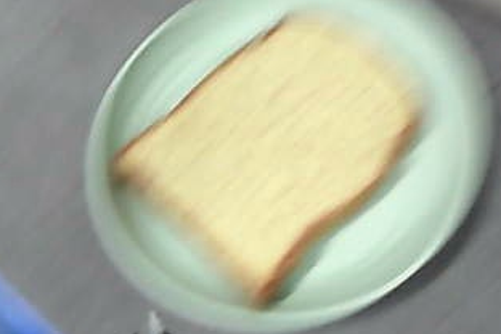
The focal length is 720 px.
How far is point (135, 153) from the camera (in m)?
0.40
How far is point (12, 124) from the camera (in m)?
0.45
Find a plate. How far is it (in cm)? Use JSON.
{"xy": [426, 195], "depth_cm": 37.0}
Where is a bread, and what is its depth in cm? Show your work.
Location: (297, 126)
Opposite edges: (190, 231), (366, 42)
Span in pixels = sqrt((366 - 190)^2 + (231 - 42)^2) = 258 px
Real span ≈ 14.2 cm
Distance = focal length * real span / span in pixels = 720 * 14.2 / 258 = 39.6 cm
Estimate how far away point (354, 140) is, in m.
0.37
